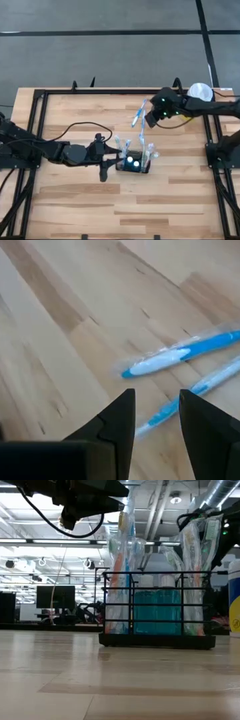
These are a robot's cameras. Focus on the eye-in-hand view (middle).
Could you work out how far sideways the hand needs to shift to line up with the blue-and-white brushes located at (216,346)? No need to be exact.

right 6 cm

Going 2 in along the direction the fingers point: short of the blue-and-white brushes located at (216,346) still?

yes

